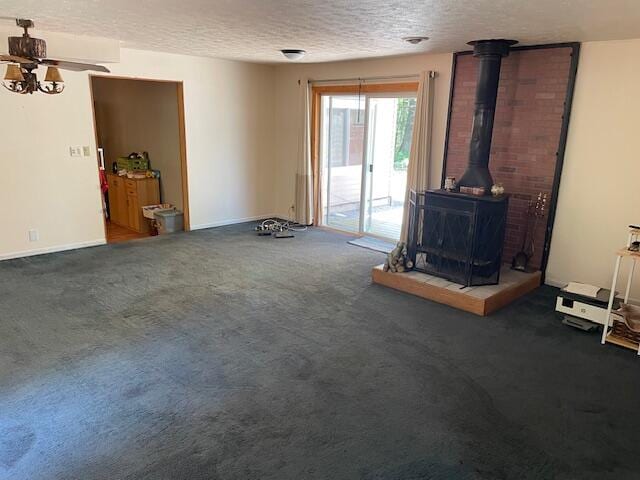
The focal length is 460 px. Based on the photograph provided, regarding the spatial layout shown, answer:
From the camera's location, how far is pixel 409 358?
10.5 feet

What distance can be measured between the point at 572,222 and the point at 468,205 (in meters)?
1.15

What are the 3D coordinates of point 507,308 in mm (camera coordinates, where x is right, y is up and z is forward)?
(1682, -615, 4113)

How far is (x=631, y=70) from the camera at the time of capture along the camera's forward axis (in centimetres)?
398

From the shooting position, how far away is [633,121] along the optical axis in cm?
403

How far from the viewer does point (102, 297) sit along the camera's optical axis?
13.6 ft

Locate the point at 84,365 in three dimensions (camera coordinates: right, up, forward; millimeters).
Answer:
(-1548, -825, 3014)

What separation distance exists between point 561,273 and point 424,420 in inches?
113

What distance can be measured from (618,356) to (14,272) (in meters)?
5.48

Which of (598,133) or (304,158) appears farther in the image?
(304,158)

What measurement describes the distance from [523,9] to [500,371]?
2.37 meters

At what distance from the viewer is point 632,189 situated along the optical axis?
409 cm

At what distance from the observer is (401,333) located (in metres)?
3.56

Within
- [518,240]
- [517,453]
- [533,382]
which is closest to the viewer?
[517,453]

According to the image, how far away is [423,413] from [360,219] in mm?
4166

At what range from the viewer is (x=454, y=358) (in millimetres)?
3199

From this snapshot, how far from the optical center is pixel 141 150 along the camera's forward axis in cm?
729

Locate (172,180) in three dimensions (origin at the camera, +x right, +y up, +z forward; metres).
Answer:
(-2.19, 0.88, 6.80)

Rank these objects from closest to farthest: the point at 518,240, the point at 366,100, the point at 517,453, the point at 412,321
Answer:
1. the point at 517,453
2. the point at 412,321
3. the point at 518,240
4. the point at 366,100

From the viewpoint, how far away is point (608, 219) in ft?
13.9

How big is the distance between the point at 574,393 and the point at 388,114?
4.20 metres

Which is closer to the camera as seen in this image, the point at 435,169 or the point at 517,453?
the point at 517,453

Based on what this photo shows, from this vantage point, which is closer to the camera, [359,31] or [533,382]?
[533,382]
